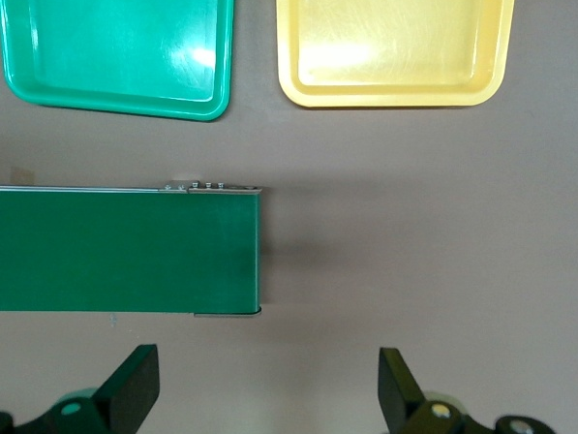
distance from camera to the yellow tray seen at (372, 45)? Use millimeters. Reply in plain English.
The yellow tray seen at (372, 45) sits 447 mm from the camera.

distance from camera to the green tray seen at (193, 57)? Use millimeters. Reply in plain English.
The green tray seen at (193, 57) sits 449 mm from the camera.

distance from camera to pixel (201, 294)? Use millimeters. Reply in plain English.
Pixel (201, 294) sits 454 mm from the camera.

distance from camera to pixel (447, 165)? Use millimeters. Reply in plain English.
Pixel (447, 165) sits 487 mm from the camera.

distance from camera to pixel (157, 153)? Use millimeters. Reply in plain English.
Pixel (157, 153) sits 479 mm from the camera.

distance from camera to pixel (89, 419)? Use millimeters. Reply in plain English.
Pixel (89, 419) sits 102 mm from the camera.

Find the distance between pixel (30, 42) and the camera. Use millimeters. Reply in plain English.
The z-distance from the camera to pixel (30, 42) is 440 mm.

Quick check: how far is the yellow tray seen at (372, 45) from the green tray seen at (193, 57)? Use millimeters. Reply in plain English.
Measured point to point, the yellow tray seen at (372, 45) and the green tray seen at (193, 57) are 215 mm apart.

